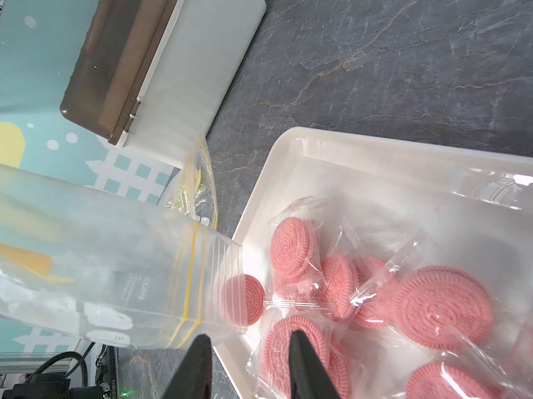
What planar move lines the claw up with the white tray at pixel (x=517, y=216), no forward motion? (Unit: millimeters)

144 millimeters to the right / 20 millimeters up.

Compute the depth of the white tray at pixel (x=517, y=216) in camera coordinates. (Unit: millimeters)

140 millimeters.

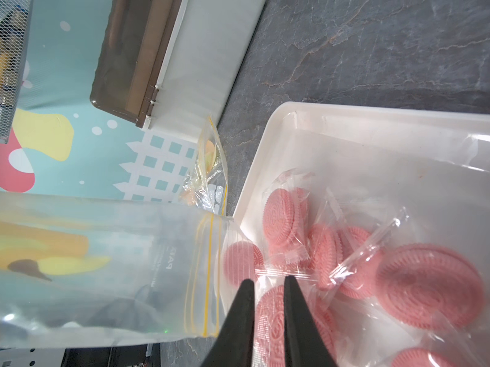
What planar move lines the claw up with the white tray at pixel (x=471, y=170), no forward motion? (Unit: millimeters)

111 millimeters to the right / 41 millimeters up.

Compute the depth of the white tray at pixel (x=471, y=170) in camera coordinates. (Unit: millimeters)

112 millimeters.

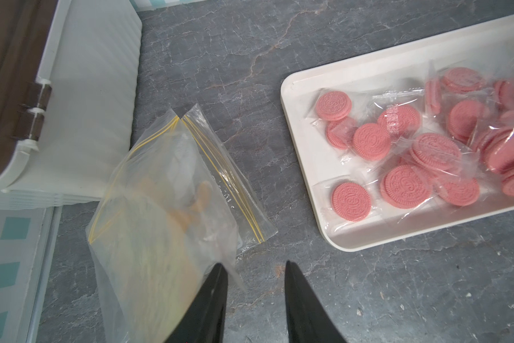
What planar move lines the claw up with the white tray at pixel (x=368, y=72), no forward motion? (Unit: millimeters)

166 millimeters to the right / 77 millimeters up.

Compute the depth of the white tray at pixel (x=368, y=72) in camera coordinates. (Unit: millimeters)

278 millimeters.

